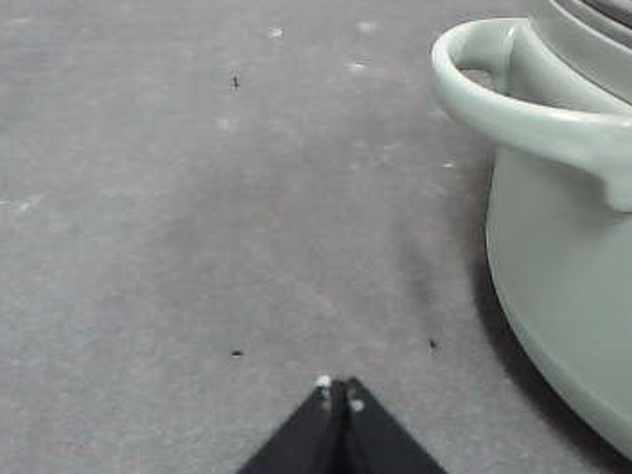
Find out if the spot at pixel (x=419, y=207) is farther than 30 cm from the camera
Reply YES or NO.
YES
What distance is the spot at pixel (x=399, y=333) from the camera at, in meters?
0.310 m
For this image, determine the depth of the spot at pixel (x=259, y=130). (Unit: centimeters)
45.3 cm
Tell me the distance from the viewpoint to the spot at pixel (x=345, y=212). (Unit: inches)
15.0 in
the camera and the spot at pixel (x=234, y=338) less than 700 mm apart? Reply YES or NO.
YES
